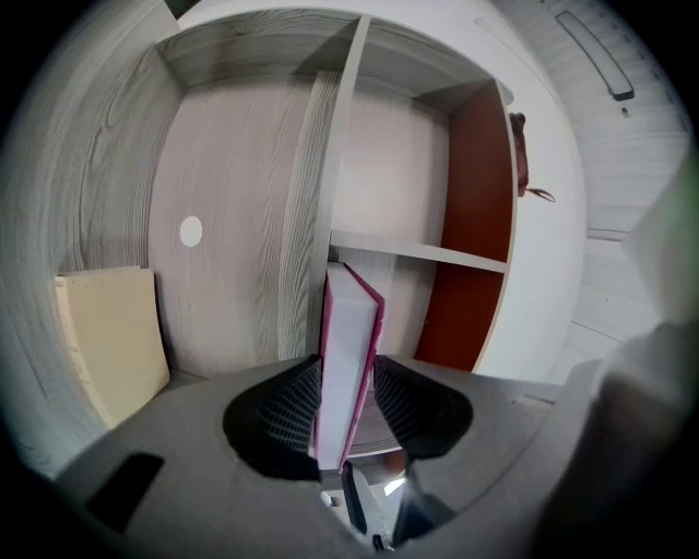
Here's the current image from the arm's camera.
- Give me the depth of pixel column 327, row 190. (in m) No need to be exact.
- approximately 0.10 meters
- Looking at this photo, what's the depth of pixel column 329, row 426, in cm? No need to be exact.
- approximately 10 centimeters
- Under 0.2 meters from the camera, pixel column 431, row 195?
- no
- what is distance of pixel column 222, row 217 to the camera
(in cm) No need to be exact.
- approximately 21 centimeters
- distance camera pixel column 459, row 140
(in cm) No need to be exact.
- approximately 21 centimeters
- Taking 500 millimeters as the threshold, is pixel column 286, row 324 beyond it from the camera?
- no
